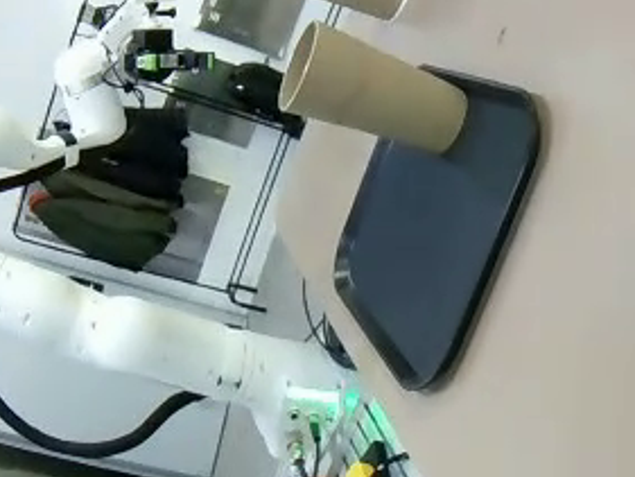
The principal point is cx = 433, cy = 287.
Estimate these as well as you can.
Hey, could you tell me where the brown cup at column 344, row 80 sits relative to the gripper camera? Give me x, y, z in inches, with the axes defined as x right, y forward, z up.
(-3.0, 26.7, 7.3)
